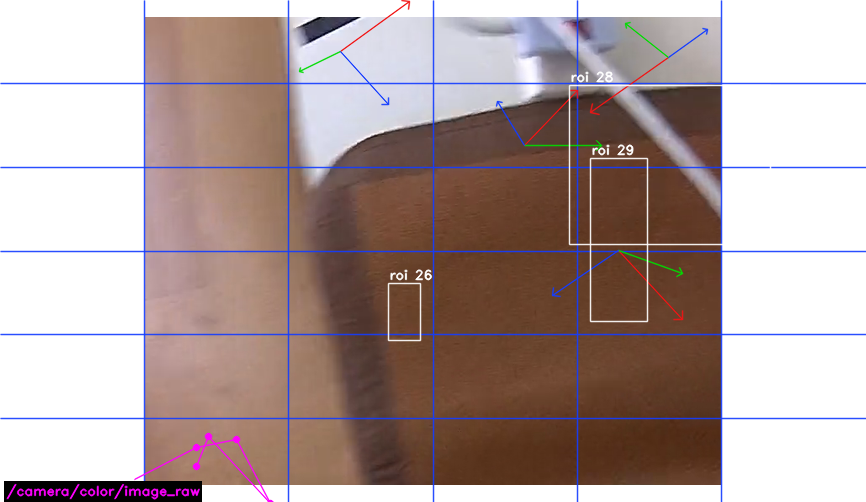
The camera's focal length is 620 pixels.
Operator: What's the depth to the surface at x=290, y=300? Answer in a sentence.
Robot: The surface at x=290, y=300 sits about 18.7 inches away.
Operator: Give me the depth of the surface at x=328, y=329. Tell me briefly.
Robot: About 17.9 inches from the camera.
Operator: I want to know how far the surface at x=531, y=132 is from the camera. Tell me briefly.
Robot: Somewhere near 17.0 inches.
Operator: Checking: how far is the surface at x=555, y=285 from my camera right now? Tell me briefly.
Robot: About 17.1 inches from the camera.
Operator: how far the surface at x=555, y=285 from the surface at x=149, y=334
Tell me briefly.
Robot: Looks like 13.1 inches.
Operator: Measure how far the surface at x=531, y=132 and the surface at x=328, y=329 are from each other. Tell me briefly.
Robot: Around 8.0 inches, point to point.
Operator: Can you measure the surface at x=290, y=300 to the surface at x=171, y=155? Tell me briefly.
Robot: Looks like 6.4 inches.
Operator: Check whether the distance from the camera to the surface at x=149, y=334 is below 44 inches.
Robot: yes
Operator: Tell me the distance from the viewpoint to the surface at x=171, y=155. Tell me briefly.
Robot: About 19.3 inches from the camera.
